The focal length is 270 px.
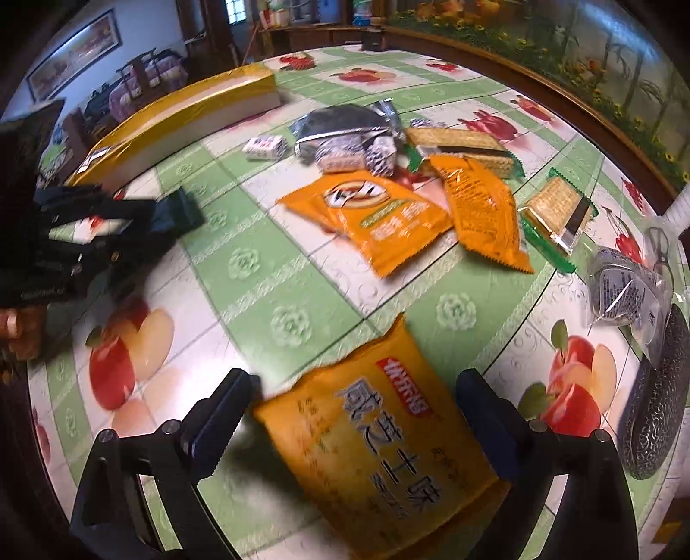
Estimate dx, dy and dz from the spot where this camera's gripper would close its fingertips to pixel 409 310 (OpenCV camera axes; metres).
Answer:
(0.027, -0.029, 0.001)

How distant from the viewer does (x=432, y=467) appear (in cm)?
8.4

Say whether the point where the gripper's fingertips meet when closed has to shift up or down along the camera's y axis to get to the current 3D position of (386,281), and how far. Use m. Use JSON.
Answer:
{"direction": "up", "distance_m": 0.045}

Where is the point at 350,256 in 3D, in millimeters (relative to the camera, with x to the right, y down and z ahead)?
(-1, -22, 143)

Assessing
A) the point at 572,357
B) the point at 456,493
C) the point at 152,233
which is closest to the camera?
the point at 456,493

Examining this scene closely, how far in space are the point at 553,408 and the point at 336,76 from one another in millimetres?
444

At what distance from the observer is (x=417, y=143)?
16.2 cm

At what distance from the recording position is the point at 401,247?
13.0 cm

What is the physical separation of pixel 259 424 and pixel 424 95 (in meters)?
0.37

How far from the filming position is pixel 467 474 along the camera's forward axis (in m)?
0.08

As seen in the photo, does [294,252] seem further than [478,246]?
Yes

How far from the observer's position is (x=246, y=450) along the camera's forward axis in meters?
0.10

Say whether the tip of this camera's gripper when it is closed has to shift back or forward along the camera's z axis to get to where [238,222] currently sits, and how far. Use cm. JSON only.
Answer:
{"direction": "forward", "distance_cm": 2.8}

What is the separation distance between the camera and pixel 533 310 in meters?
0.13

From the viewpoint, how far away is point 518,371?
0.373ft

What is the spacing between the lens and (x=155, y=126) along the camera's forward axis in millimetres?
168

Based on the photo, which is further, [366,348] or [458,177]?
[458,177]

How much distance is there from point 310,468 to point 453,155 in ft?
0.65

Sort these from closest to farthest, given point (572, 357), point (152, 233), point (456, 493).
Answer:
point (456, 493), point (572, 357), point (152, 233)

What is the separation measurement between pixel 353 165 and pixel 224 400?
0.517 ft

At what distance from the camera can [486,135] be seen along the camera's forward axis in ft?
0.59

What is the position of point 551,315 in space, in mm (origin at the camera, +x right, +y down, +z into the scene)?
(119, 11, 126)

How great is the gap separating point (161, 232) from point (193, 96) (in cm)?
33.3

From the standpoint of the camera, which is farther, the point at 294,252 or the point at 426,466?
the point at 294,252

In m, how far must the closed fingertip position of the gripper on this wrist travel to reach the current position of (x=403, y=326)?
0.03

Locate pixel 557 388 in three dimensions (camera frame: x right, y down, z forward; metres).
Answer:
(0.113, 0.051, 0.107)

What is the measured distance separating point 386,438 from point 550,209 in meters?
0.18
